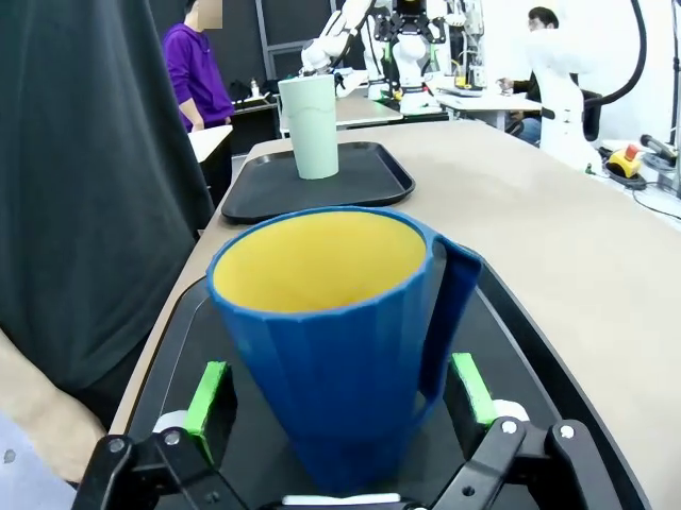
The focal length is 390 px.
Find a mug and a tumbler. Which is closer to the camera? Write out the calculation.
Mug: pixel (331, 340), depth ≈ 10.3 cm
Tumbler: pixel (311, 126), depth ≈ 55.3 cm
Compare the depths: 10.3 < 55.3
Closer to the camera: mug
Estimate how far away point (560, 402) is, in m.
0.186
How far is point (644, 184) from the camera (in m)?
0.817
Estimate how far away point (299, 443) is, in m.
0.142
